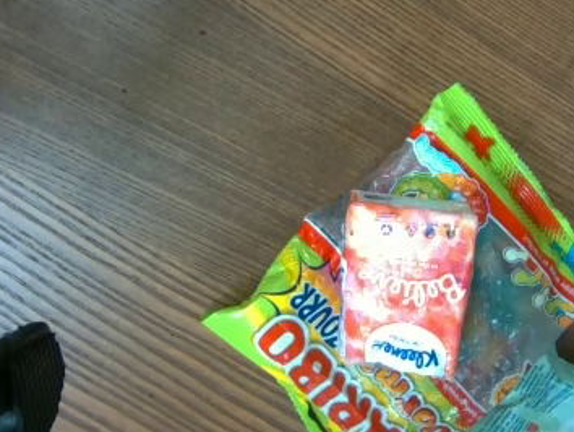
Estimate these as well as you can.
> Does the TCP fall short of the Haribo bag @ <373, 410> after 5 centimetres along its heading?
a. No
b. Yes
b. Yes
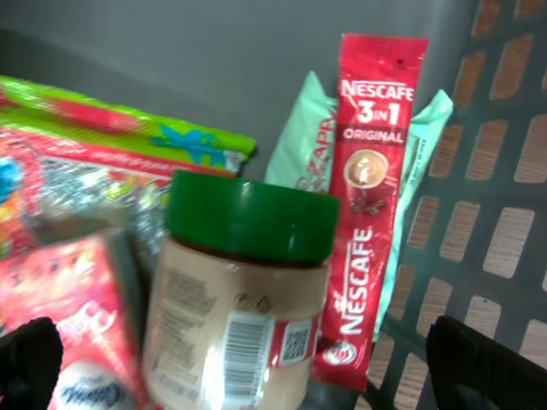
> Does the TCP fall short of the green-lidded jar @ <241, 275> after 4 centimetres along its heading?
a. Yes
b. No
b. No
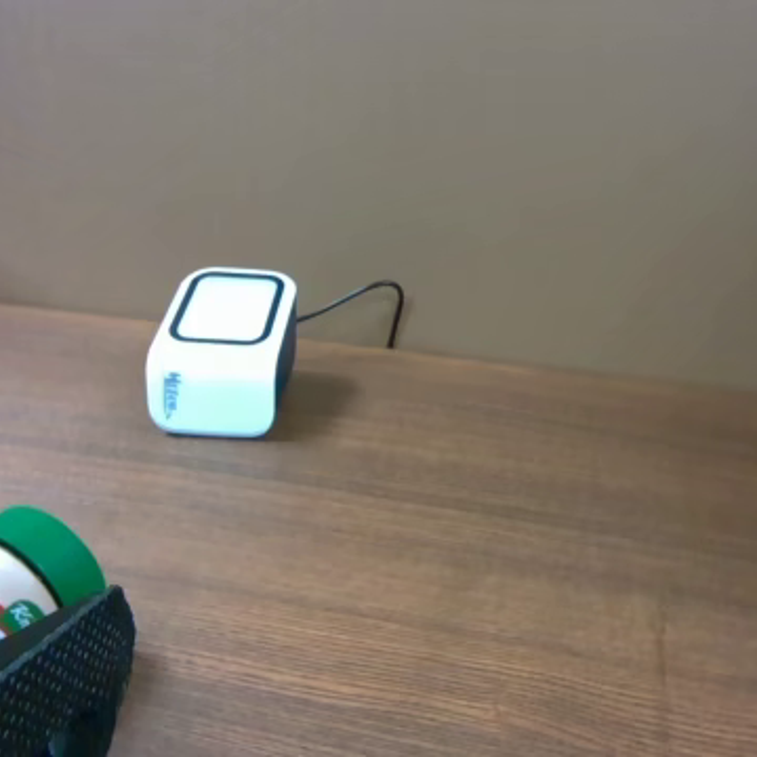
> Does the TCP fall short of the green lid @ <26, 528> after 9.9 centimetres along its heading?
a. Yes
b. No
a. Yes
